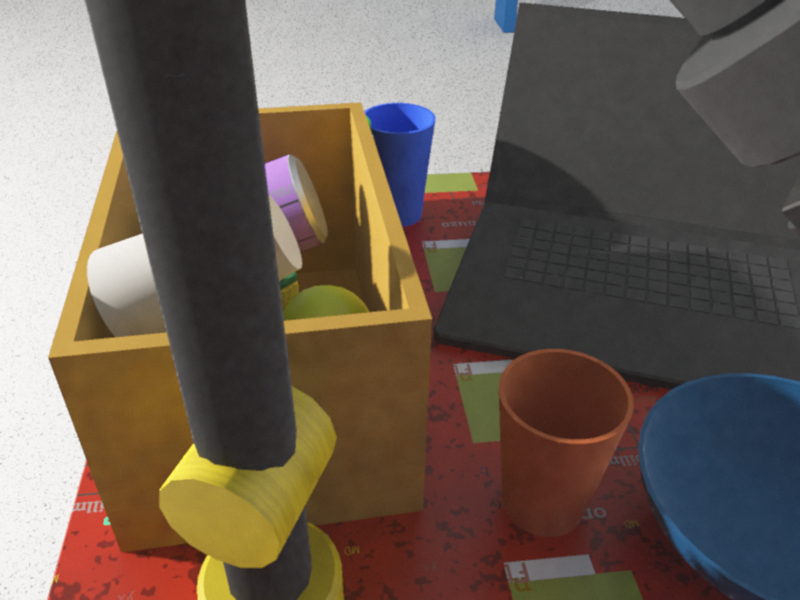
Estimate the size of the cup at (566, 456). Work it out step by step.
True size ≈ 12.2 cm
Opposite edges: (566, 350), (566, 533)
Size in the image = 533 - 350 = 183 px
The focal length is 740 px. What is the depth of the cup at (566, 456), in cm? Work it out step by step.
Distance = focal length · true size / size in the image = 740 · 12.2 / 183 = 49.3 cm
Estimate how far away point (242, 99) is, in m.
0.25
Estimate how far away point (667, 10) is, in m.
3.69
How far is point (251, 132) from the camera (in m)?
0.26
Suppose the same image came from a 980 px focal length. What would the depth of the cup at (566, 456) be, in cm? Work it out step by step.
Distance = focal length · true size / size in the image = 980 · 12.2 / 183 = 65.3 cm
